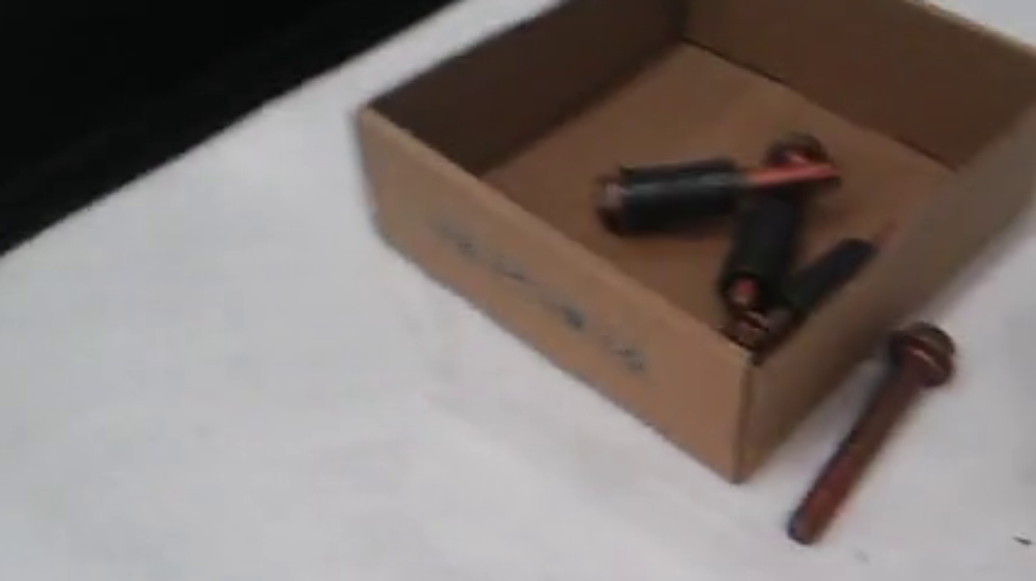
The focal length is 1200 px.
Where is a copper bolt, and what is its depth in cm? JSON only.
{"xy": [859, 441], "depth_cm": 31.8}
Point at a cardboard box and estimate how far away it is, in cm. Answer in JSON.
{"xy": [606, 334], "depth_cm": 31.5}
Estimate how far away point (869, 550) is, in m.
0.307
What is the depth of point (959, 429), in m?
0.331
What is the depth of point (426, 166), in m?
0.327
